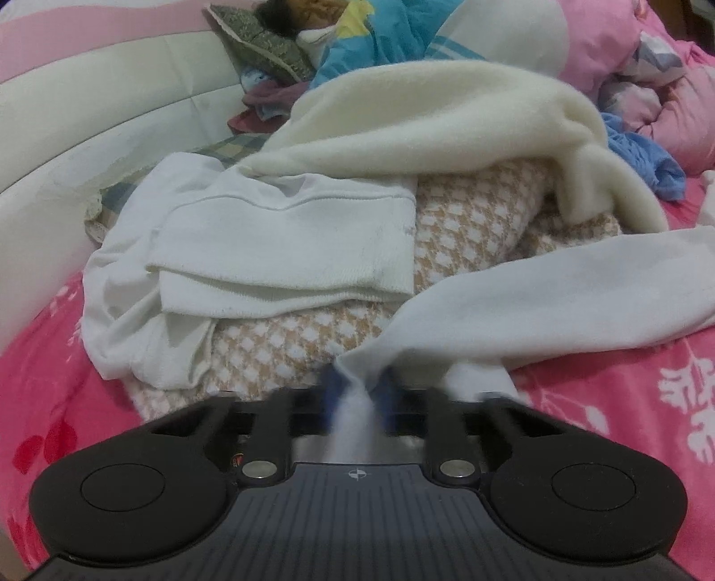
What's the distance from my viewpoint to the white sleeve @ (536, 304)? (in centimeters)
I'd say 14.2 centimetres.
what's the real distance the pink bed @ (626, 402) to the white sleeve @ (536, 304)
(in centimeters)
About 7.9 centimetres, straight-line.
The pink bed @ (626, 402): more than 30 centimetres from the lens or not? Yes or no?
no
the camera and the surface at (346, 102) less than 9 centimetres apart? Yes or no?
no
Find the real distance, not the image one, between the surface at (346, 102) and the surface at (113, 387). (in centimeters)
roughly 26.8 centimetres
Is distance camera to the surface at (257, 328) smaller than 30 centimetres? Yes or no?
yes
